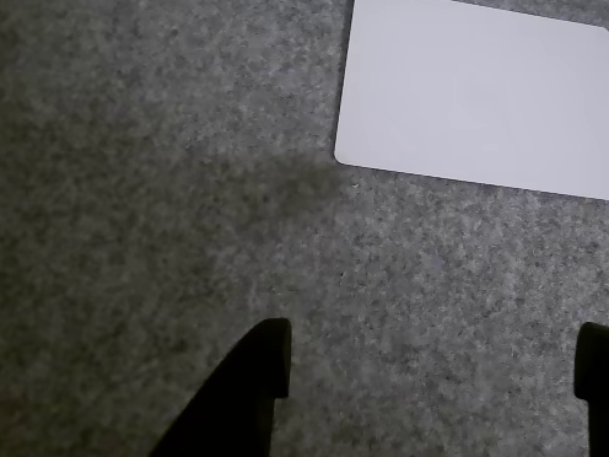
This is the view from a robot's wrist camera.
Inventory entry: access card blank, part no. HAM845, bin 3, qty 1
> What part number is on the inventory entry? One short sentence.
The part number is HAM845.
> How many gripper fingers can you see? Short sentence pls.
Two gripper fingers are visible.
> Is the gap between the camera and the white card at (479, 93) smaller than 26 cm? Reply YES or NO.
YES
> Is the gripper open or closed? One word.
Open
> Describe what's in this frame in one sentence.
A blank white card with rounded corners lies on a speckled grey surface, with two dark gripper fingers showing at the bottom of the frame.
> Looking at this photo, what's the depth of the spot at (522, 136)? (Unit: centimetres) Number only.
20.0
